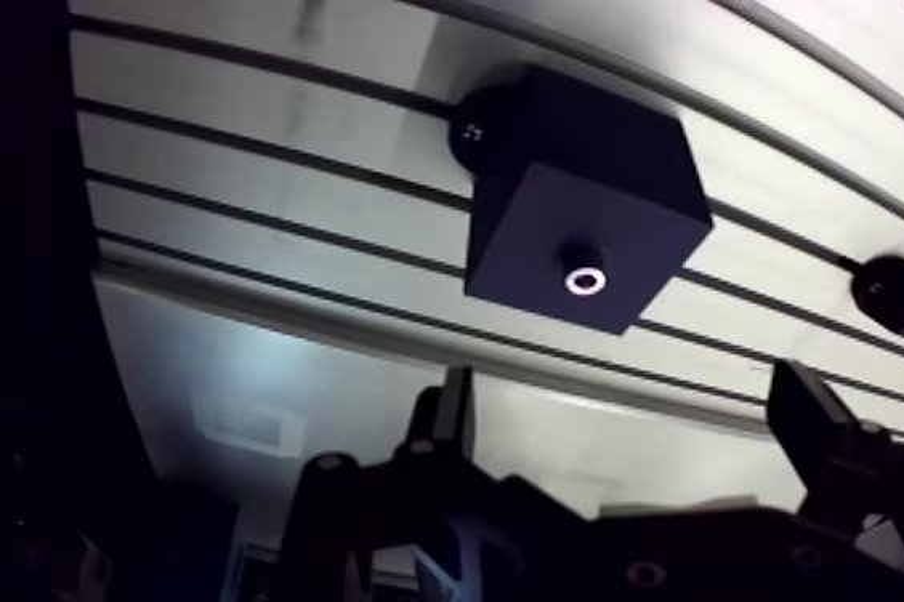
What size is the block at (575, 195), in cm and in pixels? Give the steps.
True size ≈ 10.1 cm
Opposite edges: (541, 316), (605, 89)
Size in the image = √((605 - 541)² + (316 - 89)²) = 236 px
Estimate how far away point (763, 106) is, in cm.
25.3
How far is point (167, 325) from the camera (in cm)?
37.3
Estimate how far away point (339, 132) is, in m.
0.271
